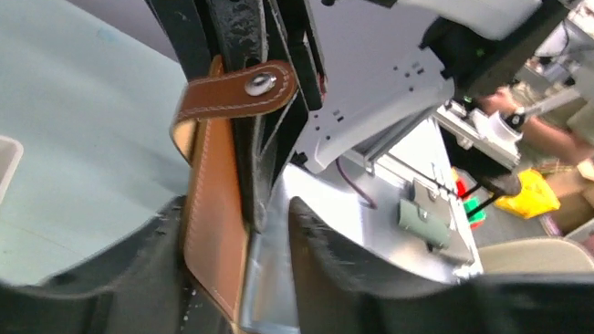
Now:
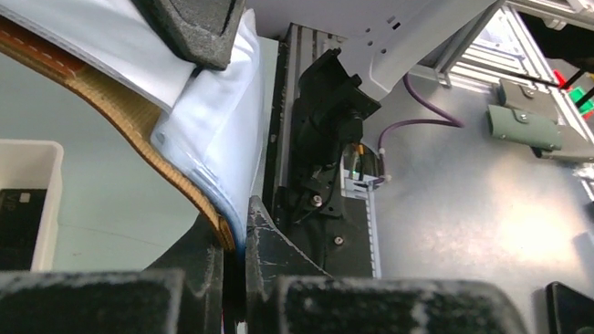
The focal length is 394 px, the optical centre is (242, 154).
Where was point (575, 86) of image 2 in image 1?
[472, 196]
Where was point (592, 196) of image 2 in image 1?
hidden
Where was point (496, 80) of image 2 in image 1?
[410, 179]
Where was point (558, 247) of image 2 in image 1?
hidden
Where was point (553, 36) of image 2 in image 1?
[461, 153]
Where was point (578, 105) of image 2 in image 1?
[469, 215]
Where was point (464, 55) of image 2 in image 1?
[391, 151]
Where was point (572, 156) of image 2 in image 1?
[454, 257]
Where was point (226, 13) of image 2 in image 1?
moved
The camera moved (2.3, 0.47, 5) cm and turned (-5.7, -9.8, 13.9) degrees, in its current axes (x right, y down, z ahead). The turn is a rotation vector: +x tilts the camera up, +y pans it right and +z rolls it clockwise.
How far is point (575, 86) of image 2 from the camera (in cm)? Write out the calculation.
Same point in image 1: (472, 196)
Lens distortion: small
Corrected for the turn = (472, 196) rotated by (5.7, 9.8, -13.9) degrees = (572, 87)
Shift in x = 572 - 575 = -3 px, too small to triangulate
Depth ≈ 154.9 cm
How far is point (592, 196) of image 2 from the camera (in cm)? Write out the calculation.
Same point in image 1: hidden, so can't triangulate
Depth ≈ 61.2 cm
